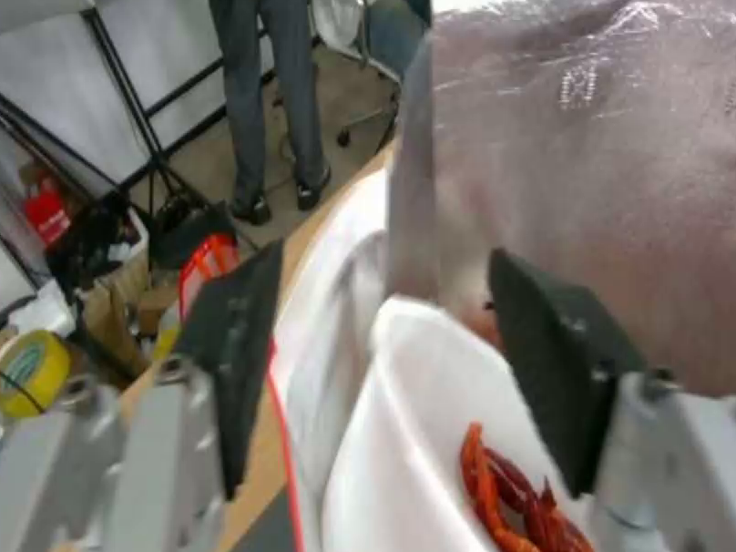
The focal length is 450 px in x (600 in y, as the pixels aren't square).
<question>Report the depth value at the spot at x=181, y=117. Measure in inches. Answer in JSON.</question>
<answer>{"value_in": 104.7}</answer>
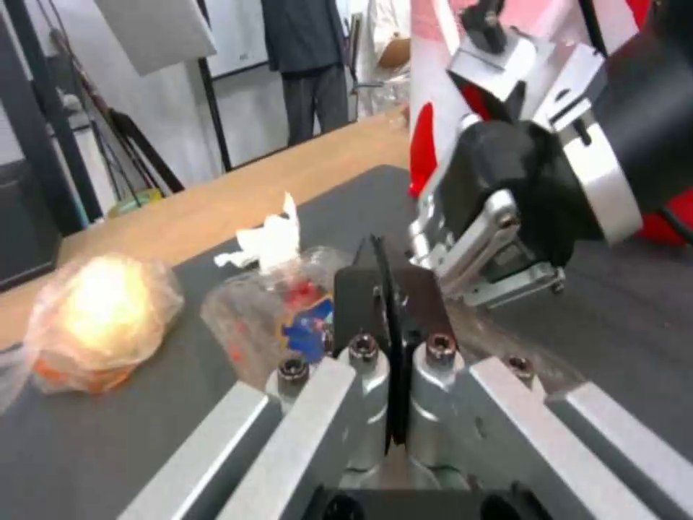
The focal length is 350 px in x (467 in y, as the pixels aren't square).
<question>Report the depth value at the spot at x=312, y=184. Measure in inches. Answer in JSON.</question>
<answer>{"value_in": 19.9}</answer>
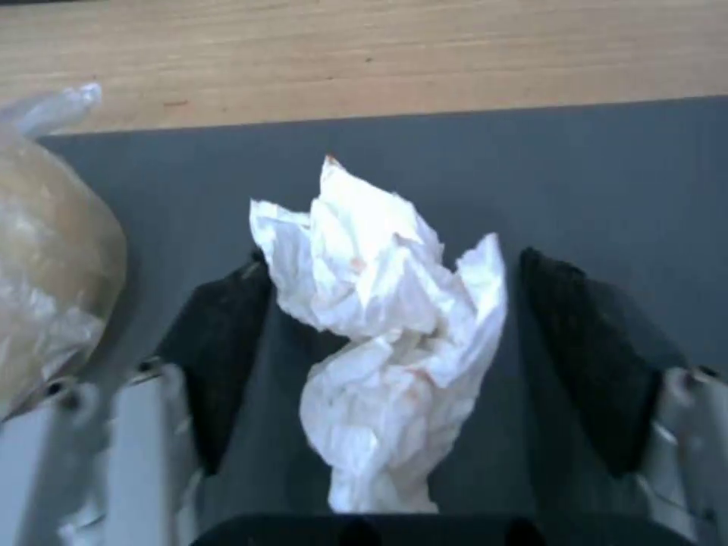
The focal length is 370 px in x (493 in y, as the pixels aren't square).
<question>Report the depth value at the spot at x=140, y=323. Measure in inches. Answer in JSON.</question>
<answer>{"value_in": 5.3}</answer>
